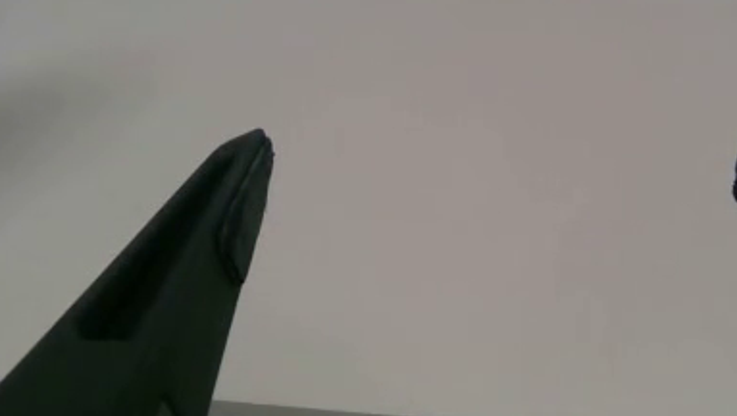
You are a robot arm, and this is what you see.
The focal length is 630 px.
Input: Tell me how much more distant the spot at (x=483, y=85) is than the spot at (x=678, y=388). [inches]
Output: About 7.9in
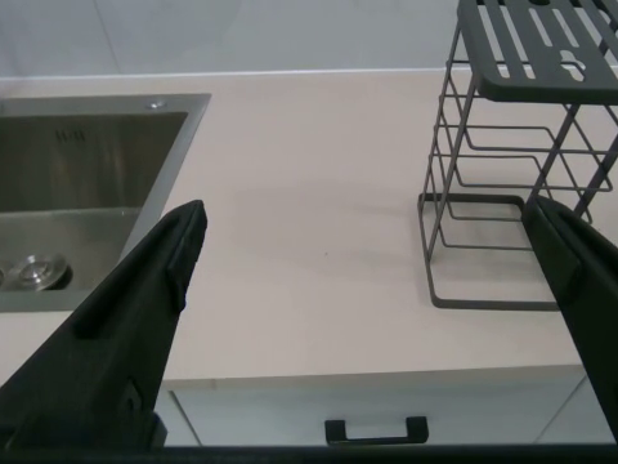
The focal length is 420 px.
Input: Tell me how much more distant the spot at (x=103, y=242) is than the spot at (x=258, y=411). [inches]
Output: About 11.8in
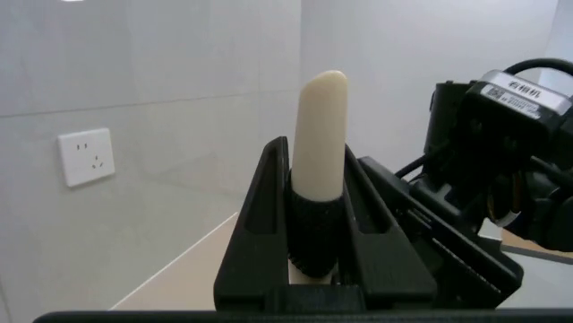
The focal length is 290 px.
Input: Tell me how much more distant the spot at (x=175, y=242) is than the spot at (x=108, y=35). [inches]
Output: About 10.2in
